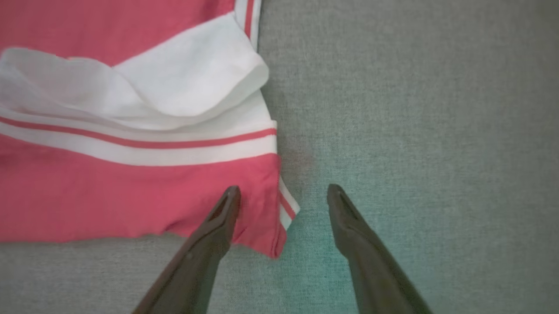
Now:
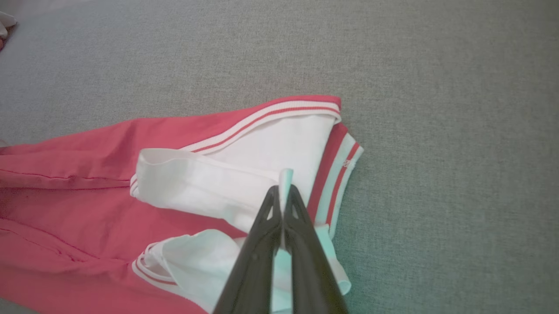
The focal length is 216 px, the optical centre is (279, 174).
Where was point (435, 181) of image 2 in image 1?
[386, 112]
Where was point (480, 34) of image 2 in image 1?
out of view
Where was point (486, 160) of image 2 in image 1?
[440, 78]
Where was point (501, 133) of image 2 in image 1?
[455, 44]
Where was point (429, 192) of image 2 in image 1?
[380, 127]
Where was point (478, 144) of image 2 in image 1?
[432, 60]
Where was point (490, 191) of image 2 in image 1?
[445, 115]
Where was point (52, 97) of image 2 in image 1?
out of view
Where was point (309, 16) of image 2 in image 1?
out of view
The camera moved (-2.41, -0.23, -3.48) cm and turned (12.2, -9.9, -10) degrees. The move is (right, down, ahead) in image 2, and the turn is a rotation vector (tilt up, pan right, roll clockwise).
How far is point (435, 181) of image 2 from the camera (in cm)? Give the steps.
Match in image 1: (386, 112)
Lens distortion: small
Corrected for the turn = (386, 112) rotated by (-12.2, 9.9, 10) degrees = (439, 180)
Parallax in x = 439 - 435 = 4 px, too small to triangulate
Estimated depth ≈ 15.3 cm
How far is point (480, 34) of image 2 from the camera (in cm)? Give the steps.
Match in image 1: out of view, so can't triangulate
Estimated depth ≈ 18.3 cm
